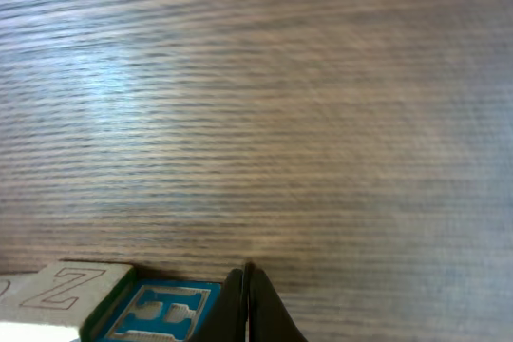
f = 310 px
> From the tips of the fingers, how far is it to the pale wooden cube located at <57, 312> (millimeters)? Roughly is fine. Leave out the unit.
52
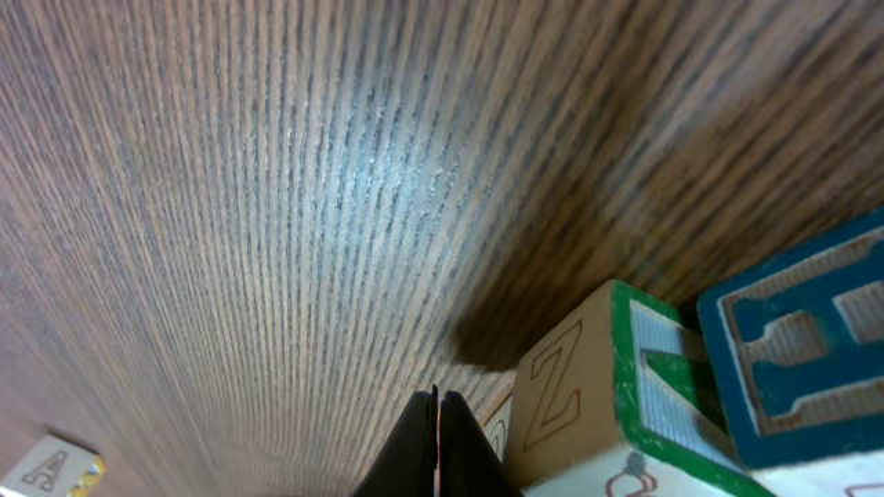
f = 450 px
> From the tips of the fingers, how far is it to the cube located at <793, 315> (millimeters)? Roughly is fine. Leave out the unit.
65
